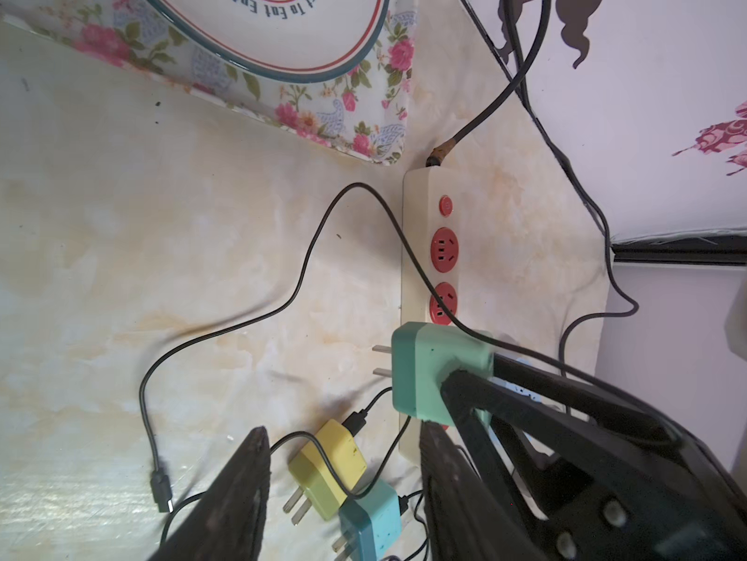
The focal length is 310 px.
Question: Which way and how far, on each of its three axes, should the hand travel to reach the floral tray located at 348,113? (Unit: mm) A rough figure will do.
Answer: right by 6 mm; up by 80 mm; forward by 201 mm

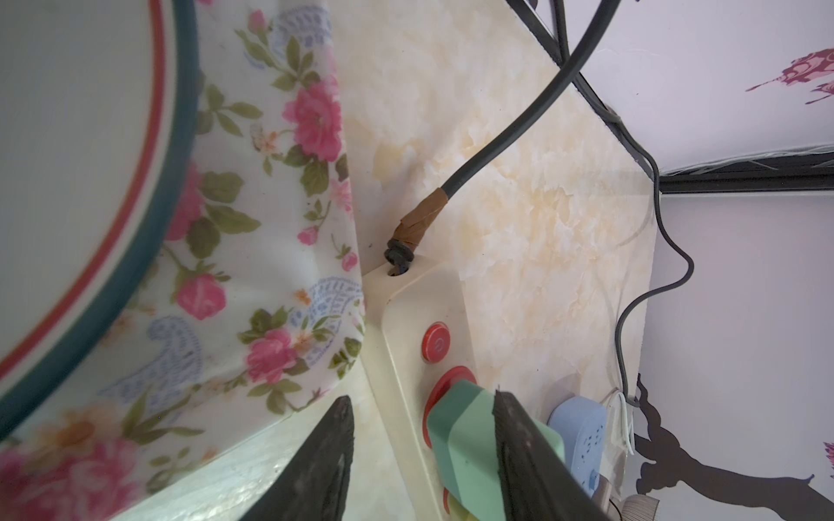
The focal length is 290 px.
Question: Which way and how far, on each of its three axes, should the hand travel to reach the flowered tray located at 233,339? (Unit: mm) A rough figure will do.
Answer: left by 63 mm; up by 19 mm; forward by 13 mm

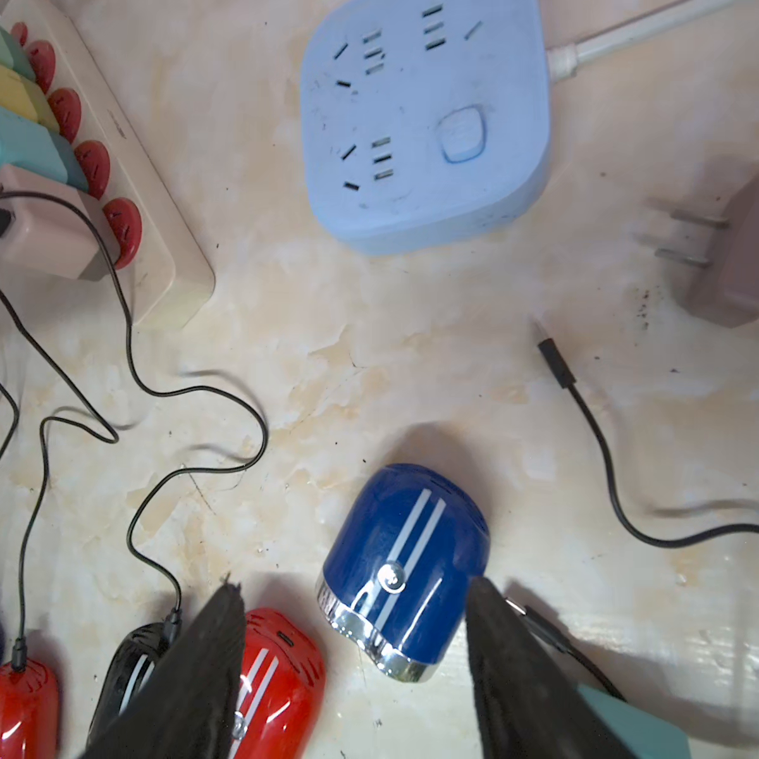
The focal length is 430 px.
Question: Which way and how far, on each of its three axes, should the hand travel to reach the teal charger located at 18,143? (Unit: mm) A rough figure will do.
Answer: left by 167 mm; up by 85 mm; forward by 168 mm

